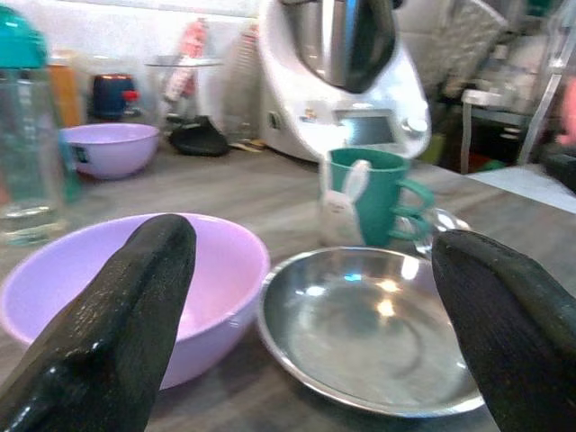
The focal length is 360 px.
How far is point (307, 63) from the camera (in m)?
0.627
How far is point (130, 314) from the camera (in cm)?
6.2
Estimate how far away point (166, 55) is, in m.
0.676
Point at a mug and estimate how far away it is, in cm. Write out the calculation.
Pixel: (363, 180)
Endpoints: (322, 196), (433, 198)
Span in the image = sqrt((433 - 322)^2 + (198 - 196)^2) = 111 px
True span: about 9.3 cm
Depth = focal length * true span / span in the image = 360 * 9.3 / 111 = 30.2 cm
